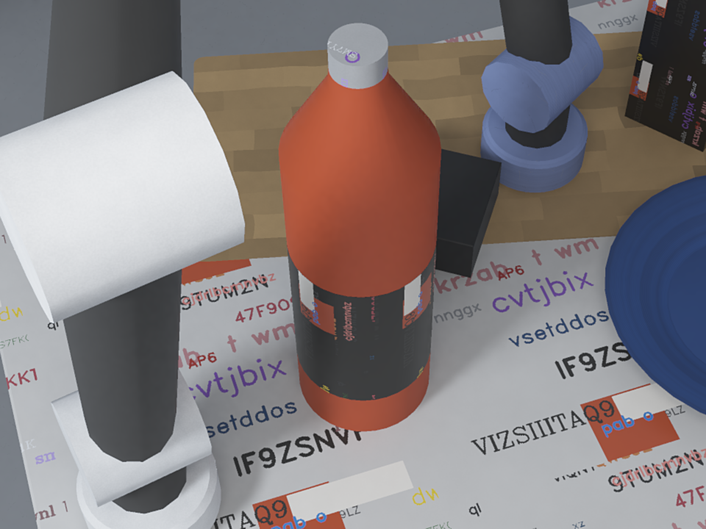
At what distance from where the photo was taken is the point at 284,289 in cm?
97.7

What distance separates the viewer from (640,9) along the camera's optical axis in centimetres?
113.8

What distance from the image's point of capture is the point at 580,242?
1.00 meters

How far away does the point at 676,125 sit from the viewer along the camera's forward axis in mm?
1038

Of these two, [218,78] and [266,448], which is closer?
[266,448]

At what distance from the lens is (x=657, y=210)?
3.238 ft

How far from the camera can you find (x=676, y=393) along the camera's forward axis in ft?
2.94

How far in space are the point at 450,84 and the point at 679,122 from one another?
7.09 inches

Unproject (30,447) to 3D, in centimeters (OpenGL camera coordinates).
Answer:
(-21.1, -12.0, -90.6)

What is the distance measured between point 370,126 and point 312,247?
0.299ft

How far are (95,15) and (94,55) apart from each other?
0.074 feet

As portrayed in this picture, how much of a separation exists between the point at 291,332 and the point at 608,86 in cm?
33.3

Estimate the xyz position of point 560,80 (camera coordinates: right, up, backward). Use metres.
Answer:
(0.142, 0.126, -0.942)

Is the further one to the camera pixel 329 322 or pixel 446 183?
pixel 446 183

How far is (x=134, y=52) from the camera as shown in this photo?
19.67 inches

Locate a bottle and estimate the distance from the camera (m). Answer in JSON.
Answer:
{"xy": [361, 236], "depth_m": 0.738}

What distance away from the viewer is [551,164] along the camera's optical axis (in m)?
1.00

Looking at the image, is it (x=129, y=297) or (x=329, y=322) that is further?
(x=329, y=322)
